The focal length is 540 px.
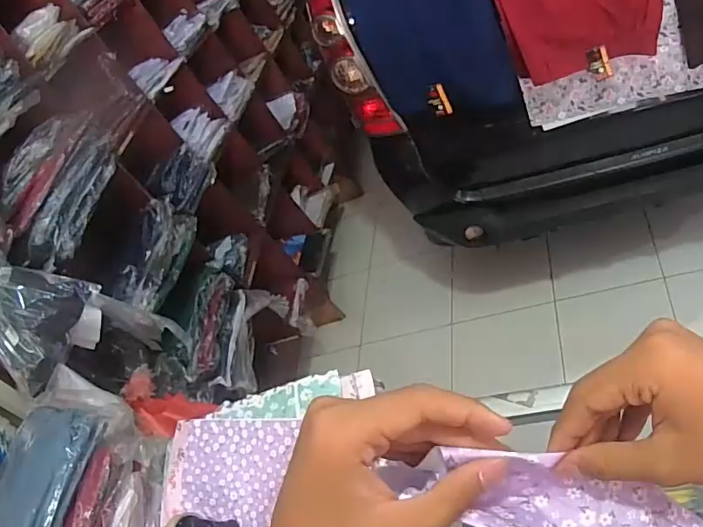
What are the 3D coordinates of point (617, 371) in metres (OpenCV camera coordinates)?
(0.119, 0.048, 0.217)

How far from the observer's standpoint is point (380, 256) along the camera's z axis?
2349 millimetres

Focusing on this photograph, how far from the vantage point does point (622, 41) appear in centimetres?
101.2

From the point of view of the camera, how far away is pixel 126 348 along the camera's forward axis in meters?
1.246

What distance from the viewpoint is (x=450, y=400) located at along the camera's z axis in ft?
0.767

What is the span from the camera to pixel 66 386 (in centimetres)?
105.6

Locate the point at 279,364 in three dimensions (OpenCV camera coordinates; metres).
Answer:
(-0.276, 0.362, 1.955)

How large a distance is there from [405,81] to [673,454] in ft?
3.883

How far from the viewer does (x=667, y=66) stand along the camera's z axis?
1.052m

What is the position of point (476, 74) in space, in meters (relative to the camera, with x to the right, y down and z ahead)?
(0.265, -0.446, 1.179)

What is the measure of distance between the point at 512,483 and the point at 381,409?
0.302 feet

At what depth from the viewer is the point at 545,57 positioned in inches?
42.33

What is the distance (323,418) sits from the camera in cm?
23.3

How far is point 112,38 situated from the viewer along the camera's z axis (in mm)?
1389

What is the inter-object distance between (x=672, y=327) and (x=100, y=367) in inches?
47.90
